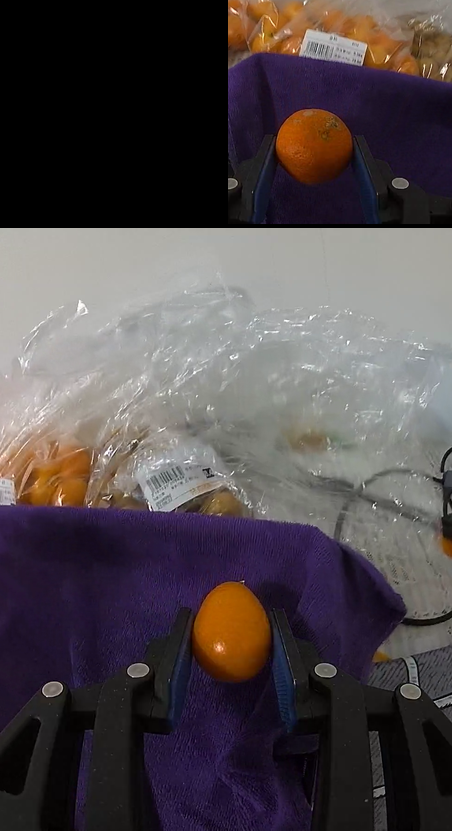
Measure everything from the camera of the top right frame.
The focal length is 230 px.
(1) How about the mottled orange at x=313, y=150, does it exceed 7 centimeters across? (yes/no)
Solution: No.
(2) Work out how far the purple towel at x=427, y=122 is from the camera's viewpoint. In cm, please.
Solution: Roughly 17.4 centimeters from the viewpoint.
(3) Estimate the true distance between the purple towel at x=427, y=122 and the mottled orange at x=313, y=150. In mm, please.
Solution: Around 124 millimeters.
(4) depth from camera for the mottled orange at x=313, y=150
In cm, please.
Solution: 9.7 centimeters, roughly.
